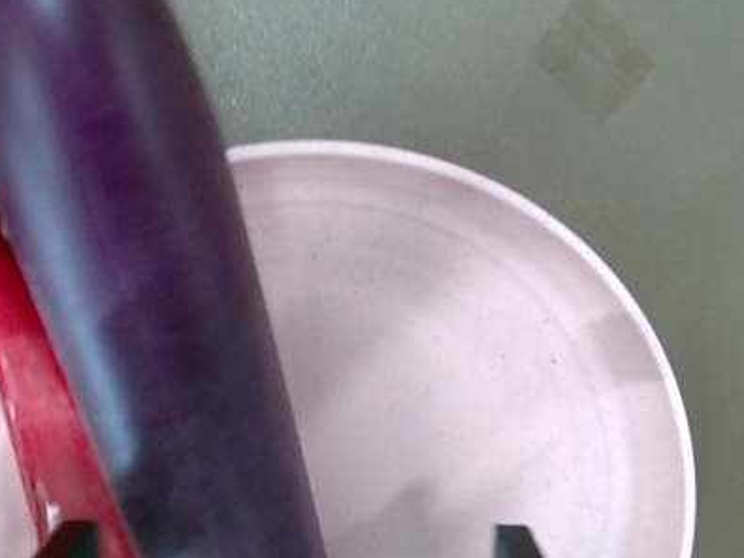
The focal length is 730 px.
Does a 1 centimeter opening suffice to grasp the small pale scrap across its width?
no
distance from camera to the pink plate? Tell me briefly.
Its depth is about 19.6 centimeters.
How far back from the lens is the small pale scrap? Tell me briefly.
Roughly 19.4 centimeters.
How far off is the long glossy purple eggplant from whoever took this picture? Tell me briefly.
Its depth is about 12.0 centimeters.
